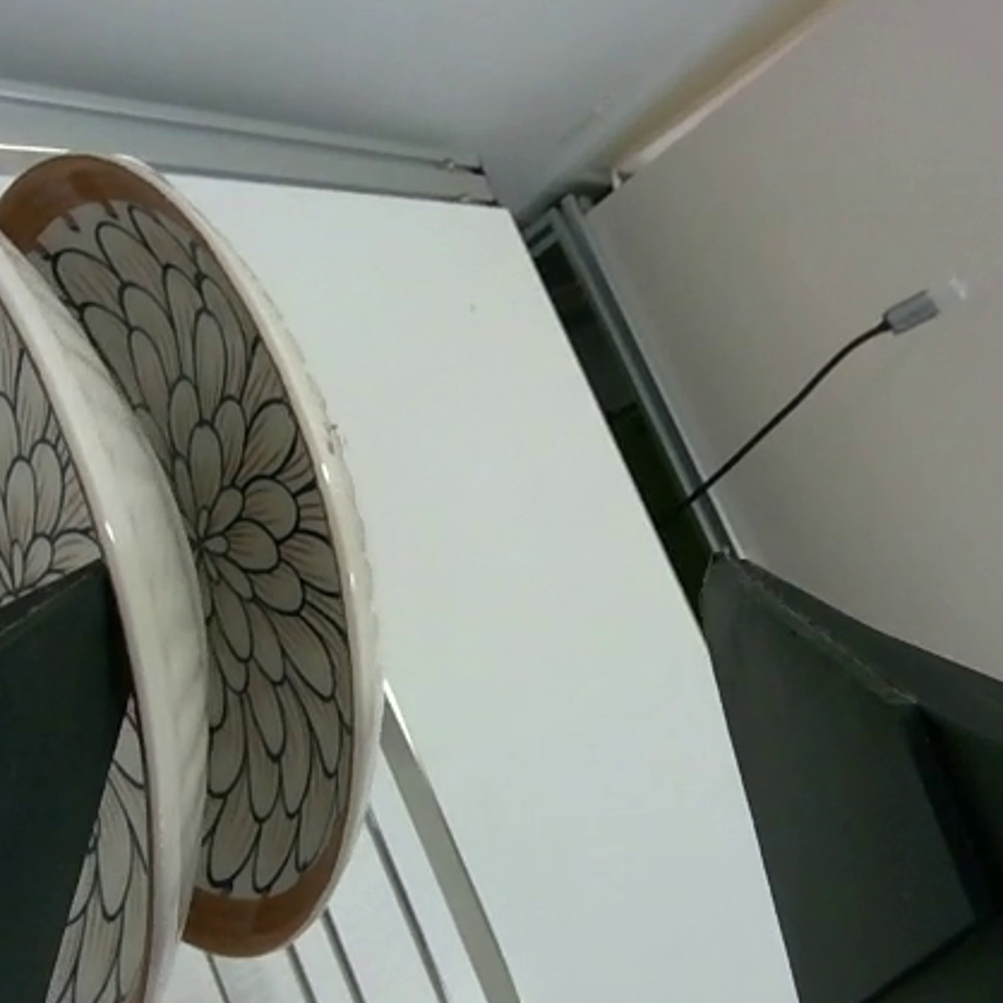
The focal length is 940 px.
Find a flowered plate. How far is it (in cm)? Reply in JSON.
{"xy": [183, 325], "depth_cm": 19.9}
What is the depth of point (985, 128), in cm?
65.0
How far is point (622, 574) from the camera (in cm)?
58.5
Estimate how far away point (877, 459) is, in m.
0.73
